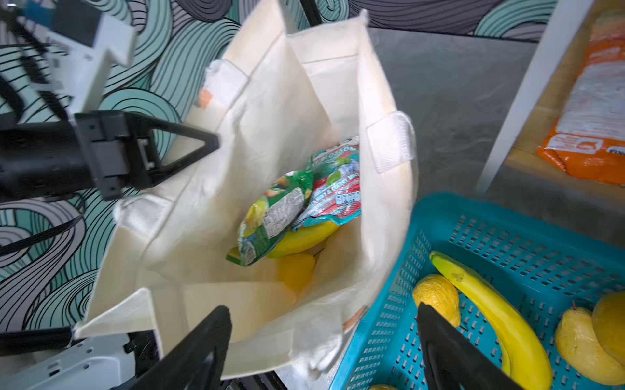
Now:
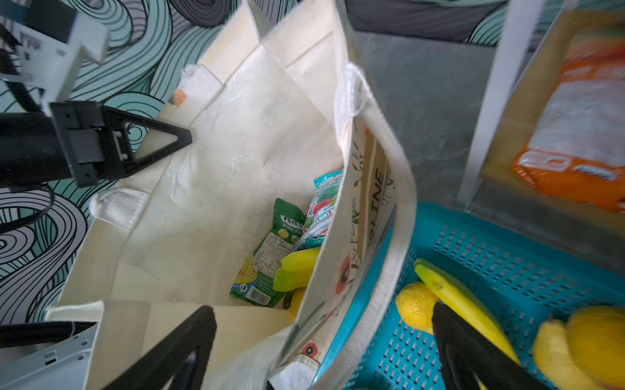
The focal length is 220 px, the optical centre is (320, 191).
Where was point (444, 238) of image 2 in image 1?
[461, 229]
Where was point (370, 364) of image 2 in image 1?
[387, 359]
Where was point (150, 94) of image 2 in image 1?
[151, 90]
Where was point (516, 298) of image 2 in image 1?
[534, 288]
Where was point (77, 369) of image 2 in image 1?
[85, 378]
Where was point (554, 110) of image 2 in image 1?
[582, 92]
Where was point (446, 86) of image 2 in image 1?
[453, 79]
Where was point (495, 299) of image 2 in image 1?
[513, 289]
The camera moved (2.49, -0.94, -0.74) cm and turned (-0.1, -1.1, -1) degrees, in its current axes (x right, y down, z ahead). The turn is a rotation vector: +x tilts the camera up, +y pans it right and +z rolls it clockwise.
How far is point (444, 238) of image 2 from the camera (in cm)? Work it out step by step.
Same point in image 1: (461, 229)
Lens distortion: small
Corrected for the turn = (461, 229) rotated by (0.1, 1.1, 1) degrees = (466, 232)
Parallax in x = 466 − 444 = 22 px
Pixels from centre = 466 − 320 = 146 px
Depth = (focal length × move right − pixels from centre × move ahead) / parallax = (220 × 2.49 − 146 × (-0.74)) / 22 = (547.8 − (-108.04)) / 22 = 655.84 / 22 = 29.8 cm
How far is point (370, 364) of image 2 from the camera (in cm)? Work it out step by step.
Same point in image 1: (387, 359)
Lens distortion: small, but non-square pixels can throw off triangulation
Estimated depth ≈ 31.7 cm
